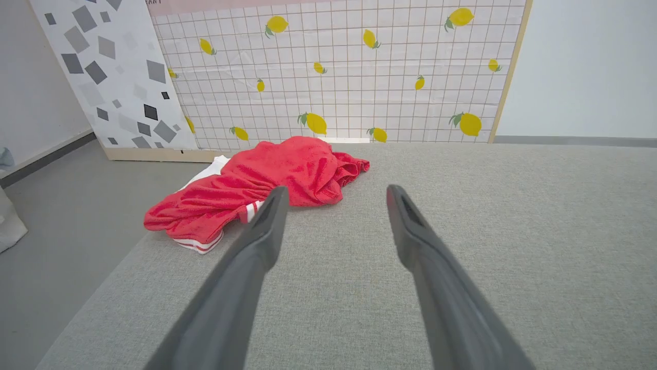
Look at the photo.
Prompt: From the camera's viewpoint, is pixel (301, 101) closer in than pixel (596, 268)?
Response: no

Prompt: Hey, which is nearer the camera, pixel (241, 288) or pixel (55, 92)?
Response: pixel (241, 288)

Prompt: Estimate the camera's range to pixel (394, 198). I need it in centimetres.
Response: 10.2 centimetres

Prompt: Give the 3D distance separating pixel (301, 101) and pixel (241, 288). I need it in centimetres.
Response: 94.6 centimetres

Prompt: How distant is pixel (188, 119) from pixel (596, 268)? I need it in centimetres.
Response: 123.9 centimetres

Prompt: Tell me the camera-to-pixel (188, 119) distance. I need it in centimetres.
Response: 106.2 centimetres

